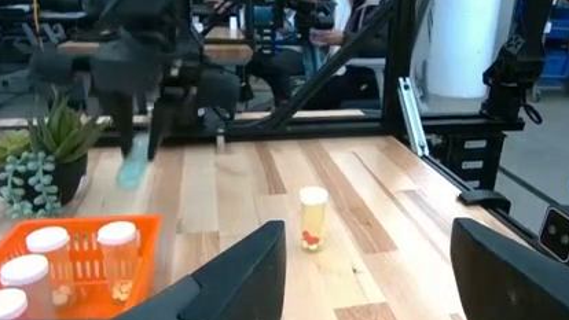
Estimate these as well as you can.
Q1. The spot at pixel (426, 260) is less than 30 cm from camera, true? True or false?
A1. false

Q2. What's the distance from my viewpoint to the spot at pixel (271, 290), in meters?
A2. roughly 0.090 m

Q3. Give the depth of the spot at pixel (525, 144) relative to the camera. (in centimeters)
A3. roughly 308.7 cm

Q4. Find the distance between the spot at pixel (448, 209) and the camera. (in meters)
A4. roughly 0.526 m

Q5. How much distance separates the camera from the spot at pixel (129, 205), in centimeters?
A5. roughly 54.4 cm

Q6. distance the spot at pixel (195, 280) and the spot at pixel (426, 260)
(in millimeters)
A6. roughly 390 mm

